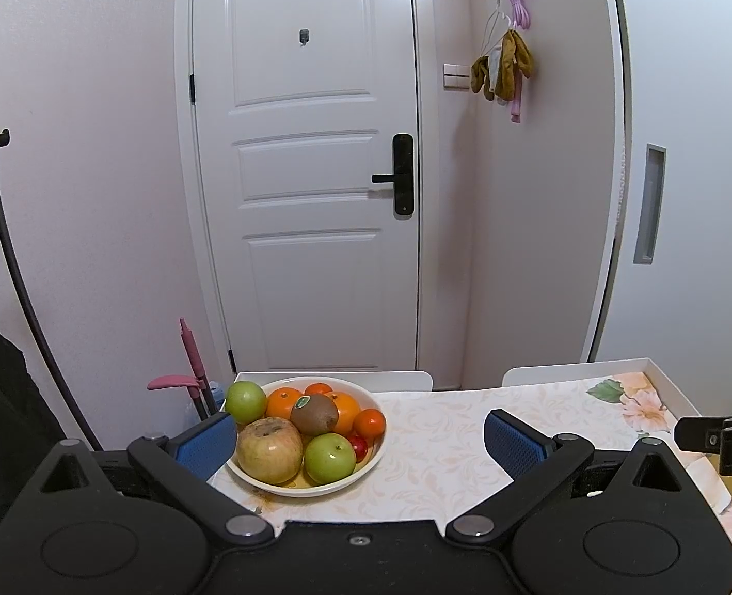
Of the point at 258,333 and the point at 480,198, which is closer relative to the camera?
the point at 480,198

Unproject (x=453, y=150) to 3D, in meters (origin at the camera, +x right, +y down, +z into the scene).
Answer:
(0.293, -0.497, 1.213)

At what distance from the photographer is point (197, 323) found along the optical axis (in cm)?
136.2

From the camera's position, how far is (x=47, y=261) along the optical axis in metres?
0.597

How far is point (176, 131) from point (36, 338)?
101.5cm

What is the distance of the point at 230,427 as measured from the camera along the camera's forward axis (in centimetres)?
13.0

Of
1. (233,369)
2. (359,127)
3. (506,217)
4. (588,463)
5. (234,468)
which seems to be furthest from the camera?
(233,369)

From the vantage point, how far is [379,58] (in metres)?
1.102

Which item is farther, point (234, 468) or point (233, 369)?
point (233, 369)

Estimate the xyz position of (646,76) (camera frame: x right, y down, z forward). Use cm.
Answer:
(42.7, -35.1, 40.2)

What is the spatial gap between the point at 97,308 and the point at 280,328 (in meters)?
0.776

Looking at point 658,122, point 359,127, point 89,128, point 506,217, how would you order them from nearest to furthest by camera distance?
point 658,122
point 89,128
point 506,217
point 359,127

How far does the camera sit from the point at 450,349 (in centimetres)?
151.4

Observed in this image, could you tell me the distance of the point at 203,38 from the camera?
1.052m

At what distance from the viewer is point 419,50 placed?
1084 millimetres

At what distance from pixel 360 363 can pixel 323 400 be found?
1.154 m

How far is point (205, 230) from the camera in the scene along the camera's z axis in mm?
1319

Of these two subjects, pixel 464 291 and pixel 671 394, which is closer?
pixel 671 394

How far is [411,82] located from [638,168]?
87.4 centimetres

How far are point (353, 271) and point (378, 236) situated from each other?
15.8 centimetres

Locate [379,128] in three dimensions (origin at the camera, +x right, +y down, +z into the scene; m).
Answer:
(0.044, -0.559, 1.193)

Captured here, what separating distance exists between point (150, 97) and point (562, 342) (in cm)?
130.0

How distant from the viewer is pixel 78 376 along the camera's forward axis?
681 mm
